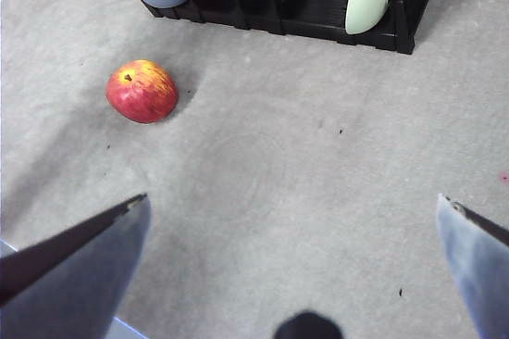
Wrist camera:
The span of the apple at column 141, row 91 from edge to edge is 7.6 cm.
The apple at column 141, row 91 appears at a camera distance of 47.3 cm.
